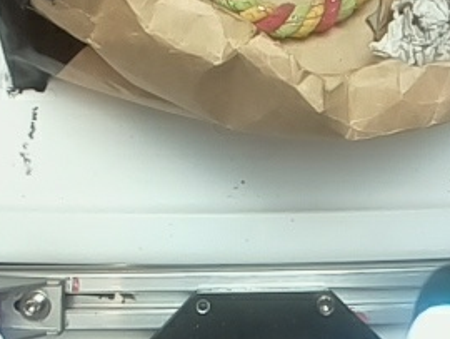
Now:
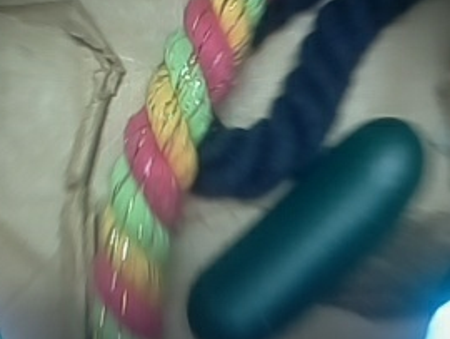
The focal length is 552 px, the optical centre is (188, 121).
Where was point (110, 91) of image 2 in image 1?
out of view
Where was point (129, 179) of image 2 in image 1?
out of view
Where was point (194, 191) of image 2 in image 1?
out of view
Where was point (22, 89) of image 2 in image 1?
out of view
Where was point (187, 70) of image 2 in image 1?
out of view
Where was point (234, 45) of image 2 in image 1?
out of view
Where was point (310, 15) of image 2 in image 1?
out of view
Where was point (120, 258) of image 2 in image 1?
out of view
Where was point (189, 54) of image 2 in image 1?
out of view
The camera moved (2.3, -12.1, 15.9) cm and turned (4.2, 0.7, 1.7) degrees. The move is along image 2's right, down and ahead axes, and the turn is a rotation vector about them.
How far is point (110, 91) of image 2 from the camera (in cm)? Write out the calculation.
In image 1: out of view, so can't triangulate
Depth by eye ≈ 15.3 cm
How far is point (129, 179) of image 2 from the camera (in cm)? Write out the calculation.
In image 1: out of view, so can't triangulate
Depth by eye ≈ 12.6 cm
